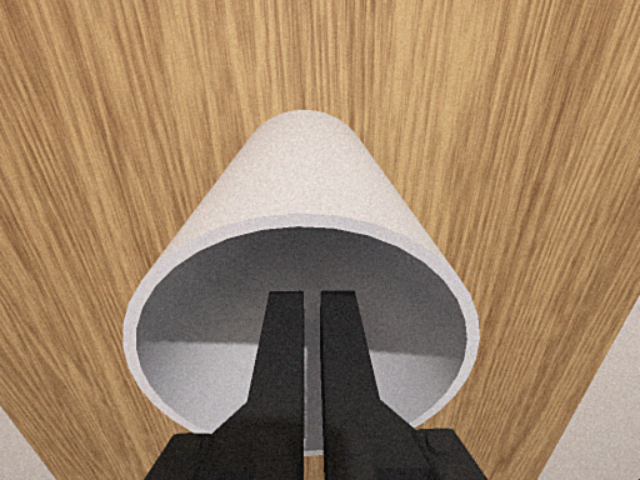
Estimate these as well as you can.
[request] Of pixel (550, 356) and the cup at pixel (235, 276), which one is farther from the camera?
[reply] I think pixel (550, 356).
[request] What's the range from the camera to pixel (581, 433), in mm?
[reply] About 333 millimeters.
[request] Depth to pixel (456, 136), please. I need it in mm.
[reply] 188 millimeters, roughly.
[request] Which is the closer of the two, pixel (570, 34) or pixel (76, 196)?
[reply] Pixel (570, 34), it seems.
